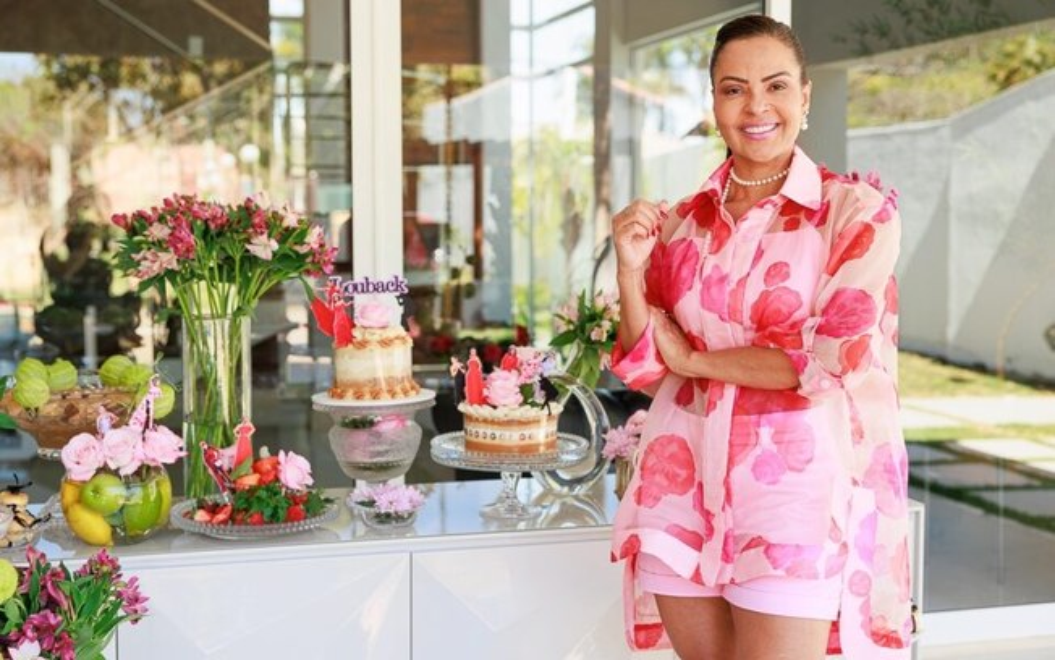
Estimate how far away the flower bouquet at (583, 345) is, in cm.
322.7
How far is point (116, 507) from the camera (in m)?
2.541
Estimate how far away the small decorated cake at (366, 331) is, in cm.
280.7
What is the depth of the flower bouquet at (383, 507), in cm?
273.2
